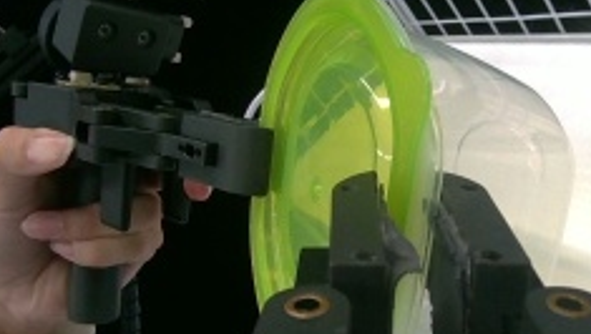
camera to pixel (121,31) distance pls 25.2 cm
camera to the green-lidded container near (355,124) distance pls 13.8 cm
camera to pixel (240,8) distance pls 117.2 cm
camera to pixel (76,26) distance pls 24.3 cm
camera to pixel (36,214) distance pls 25.2 cm
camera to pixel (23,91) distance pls 24.2 cm
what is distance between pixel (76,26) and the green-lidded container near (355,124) 15.7 cm
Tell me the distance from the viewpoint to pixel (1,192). 24.3 cm
